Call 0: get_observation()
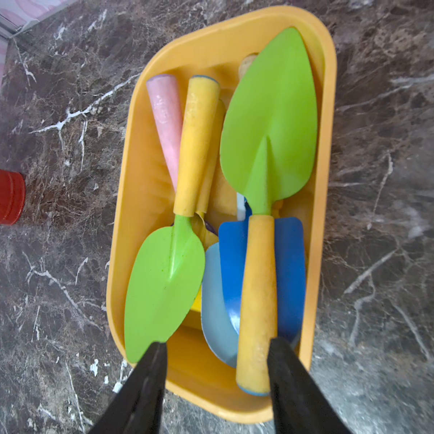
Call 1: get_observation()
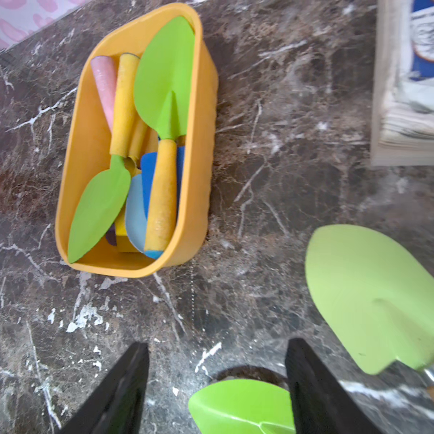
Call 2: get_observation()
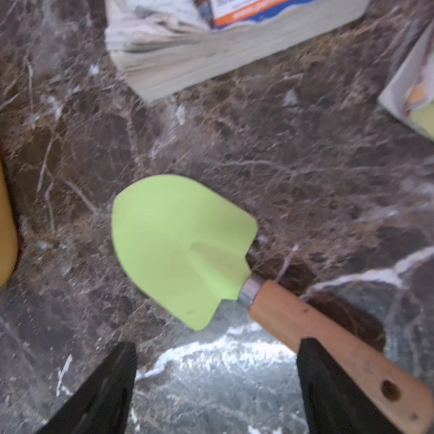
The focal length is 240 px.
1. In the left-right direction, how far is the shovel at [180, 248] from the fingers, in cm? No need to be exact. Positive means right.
-2
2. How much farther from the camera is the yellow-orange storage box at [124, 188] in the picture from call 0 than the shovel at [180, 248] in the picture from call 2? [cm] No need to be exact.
6
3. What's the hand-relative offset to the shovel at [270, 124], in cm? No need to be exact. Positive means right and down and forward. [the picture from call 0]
(+4, -7, +11)
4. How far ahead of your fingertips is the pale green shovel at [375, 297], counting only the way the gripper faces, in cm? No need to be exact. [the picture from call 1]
7
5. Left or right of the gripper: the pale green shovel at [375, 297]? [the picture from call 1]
right
